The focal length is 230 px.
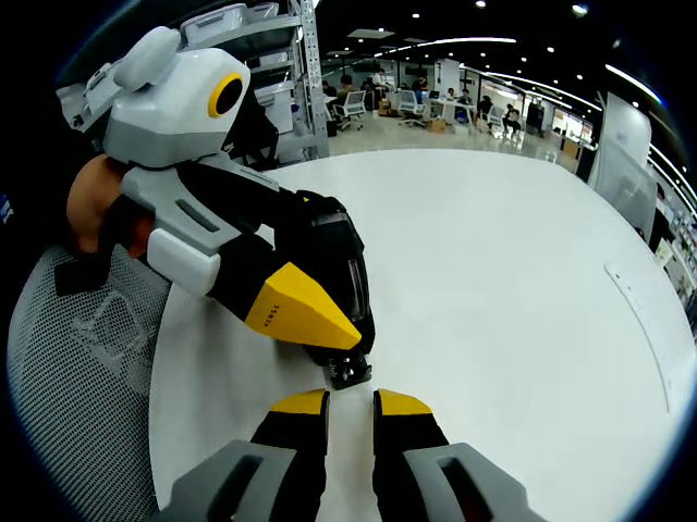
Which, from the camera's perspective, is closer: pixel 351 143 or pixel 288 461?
pixel 288 461

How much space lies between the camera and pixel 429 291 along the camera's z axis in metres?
0.185

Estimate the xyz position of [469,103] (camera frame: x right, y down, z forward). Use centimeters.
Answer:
(244.0, -355.7, 326.7)

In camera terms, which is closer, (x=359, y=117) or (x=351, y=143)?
(x=351, y=143)

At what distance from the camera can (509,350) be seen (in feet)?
0.464

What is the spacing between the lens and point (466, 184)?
33.0cm

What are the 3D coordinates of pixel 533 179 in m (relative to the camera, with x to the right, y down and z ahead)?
(0.428, -0.228, 0.381)

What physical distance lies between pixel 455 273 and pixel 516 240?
11.9 centimetres

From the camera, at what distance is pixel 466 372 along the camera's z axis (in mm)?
136

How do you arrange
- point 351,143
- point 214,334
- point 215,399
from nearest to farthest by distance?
point 215,399
point 214,334
point 351,143

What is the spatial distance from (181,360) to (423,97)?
16.354 feet

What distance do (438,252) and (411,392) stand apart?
139 millimetres

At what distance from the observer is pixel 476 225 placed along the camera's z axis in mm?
248

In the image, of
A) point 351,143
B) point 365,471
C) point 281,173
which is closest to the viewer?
point 365,471

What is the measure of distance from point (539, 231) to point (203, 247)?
36.9 centimetres

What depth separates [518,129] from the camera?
3.201 m

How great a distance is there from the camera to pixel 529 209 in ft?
0.926

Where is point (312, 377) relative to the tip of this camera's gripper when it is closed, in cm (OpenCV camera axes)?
(-3.0, 0.6, 1.8)

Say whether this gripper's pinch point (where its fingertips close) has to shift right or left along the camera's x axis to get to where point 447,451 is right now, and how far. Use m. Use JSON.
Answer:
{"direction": "right", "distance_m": 0.025}

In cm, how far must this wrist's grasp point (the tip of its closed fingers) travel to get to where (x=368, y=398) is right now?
1.8

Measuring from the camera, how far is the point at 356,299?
11.6 centimetres

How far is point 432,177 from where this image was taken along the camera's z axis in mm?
344

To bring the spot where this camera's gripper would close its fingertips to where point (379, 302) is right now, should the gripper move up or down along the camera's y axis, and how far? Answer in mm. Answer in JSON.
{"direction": "up", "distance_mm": 41}

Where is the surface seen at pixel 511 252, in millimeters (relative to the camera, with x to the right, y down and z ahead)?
(181, -27, 214)

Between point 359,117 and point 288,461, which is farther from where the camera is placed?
point 359,117

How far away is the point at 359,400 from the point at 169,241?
133 millimetres

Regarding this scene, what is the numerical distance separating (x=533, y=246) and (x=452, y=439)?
0.245 metres
